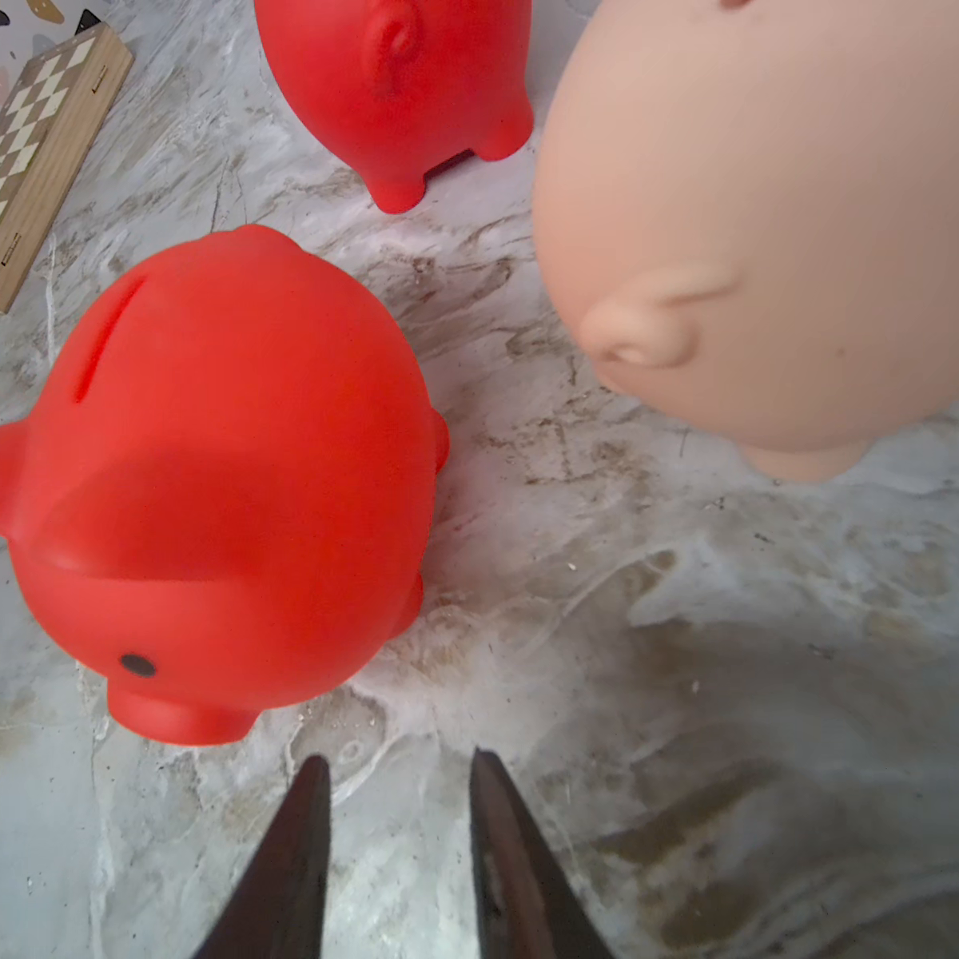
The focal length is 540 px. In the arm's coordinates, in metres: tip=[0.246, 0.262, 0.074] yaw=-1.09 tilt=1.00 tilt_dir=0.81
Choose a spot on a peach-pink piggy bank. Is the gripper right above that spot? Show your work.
Peach-pink piggy bank: at (845, 191)
Spot straight below the gripper: (504, 777)
Offset right in the picture ≈ 0.078 m
Offset up in the picture ≈ 0.068 m
Picture right, in the arm's axes = (cos(yaw), sin(yaw)) = (cos(-1.09), sin(-1.09)) = (0.462, -0.887)
Picture up, in the arm's axes = (-sin(yaw), cos(yaw)) = (0.887, 0.462)
Move = offset right · picture right + offset up · picture up = 0.078 · (0.462, -0.887) + 0.068 · (0.887, 0.462) = (0.096, -0.038) m
New position = tip + move = (0.246, 0.262) + (0.096, -0.038) = (0.342, 0.224) m
Distance to move = √(0.096² + (-0.038)²) = 0.103 m
Lined up (within 0.02 m)? 0.103 ≥ 0.02, so no
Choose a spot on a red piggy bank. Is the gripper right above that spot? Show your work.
Red piggy bank: at (206, 491)
Spot straight below the gripper: (504, 777)
Offset right in the picture ≈ -0.027 m
Offset up in the picture ≈ 0.046 m
Picture right, in the arm's axes = (cos(yaw), sin(yaw)) = (cos(-1.09), sin(-1.09)) = (0.462, -0.887)
Picture up, in the arm's axes = (-sin(yaw), cos(yaw)) = (0.887, 0.462)
Move = offset right · picture right + offset up · picture up = -0.027 · (0.462, -0.887) + 0.046 · (0.887, 0.462) = (0.028, 0.045) m
New position = tip + move = (0.246, 0.262) + (0.028, 0.045) = (0.274, 0.307) m
Distance to move = √(0.028² + 0.045²) = 0.053 m
Lined up (within 0.02 m)? 0.053 ≥ 0.02, so no
